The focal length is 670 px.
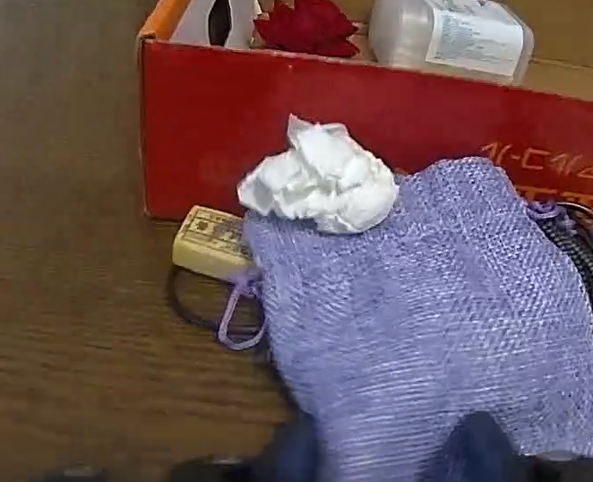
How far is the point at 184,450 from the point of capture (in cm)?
17.5

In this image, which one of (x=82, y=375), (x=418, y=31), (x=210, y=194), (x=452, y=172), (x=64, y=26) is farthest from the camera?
(x=64, y=26)

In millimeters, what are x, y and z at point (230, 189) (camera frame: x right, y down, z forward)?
(-24, -18, 238)

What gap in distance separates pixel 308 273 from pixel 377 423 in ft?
0.18

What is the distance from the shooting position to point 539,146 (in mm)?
220

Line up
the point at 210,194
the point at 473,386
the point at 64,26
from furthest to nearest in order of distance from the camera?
1. the point at 64,26
2. the point at 210,194
3. the point at 473,386

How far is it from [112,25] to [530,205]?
1.000 feet

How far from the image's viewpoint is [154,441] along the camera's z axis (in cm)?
17.6

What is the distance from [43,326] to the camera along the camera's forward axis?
20.5 cm

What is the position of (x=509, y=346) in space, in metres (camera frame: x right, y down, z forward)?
(0.054, 0.027, 0.164)

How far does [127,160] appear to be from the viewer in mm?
284

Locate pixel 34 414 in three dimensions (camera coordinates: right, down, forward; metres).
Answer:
(-0.077, 0.049, 0.178)

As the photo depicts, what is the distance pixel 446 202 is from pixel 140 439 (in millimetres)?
116

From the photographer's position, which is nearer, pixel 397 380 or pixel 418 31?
pixel 397 380

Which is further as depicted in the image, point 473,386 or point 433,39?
point 433,39

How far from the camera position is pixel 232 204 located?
242 millimetres

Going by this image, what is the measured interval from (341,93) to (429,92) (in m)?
0.03

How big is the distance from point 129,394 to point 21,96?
0.676 feet

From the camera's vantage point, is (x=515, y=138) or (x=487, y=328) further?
(x=515, y=138)

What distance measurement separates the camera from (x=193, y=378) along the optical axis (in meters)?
0.19

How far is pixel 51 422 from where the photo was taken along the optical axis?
6.95 inches

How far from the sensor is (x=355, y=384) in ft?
0.53

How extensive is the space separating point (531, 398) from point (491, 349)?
0.054 feet
